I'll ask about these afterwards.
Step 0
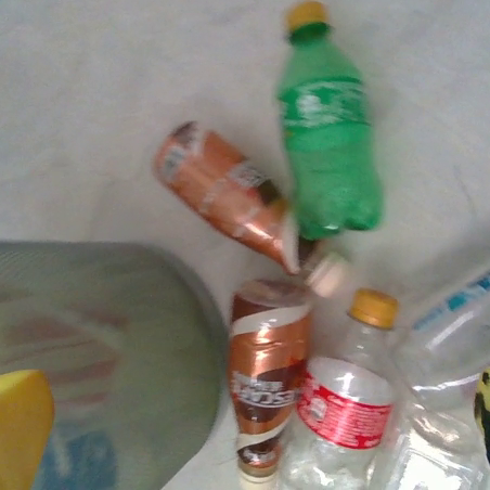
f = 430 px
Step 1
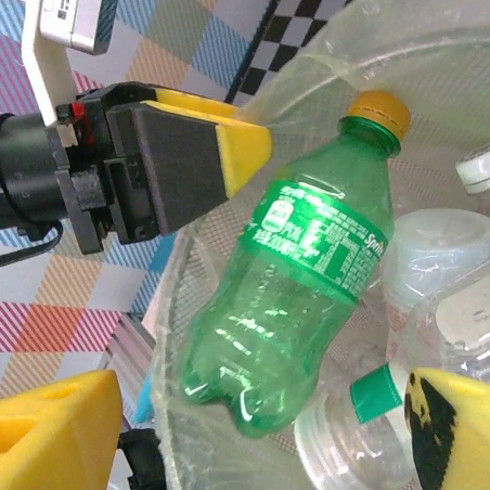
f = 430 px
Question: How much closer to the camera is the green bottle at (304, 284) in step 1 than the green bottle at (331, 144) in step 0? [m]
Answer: 0.100

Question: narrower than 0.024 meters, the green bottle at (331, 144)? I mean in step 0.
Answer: no

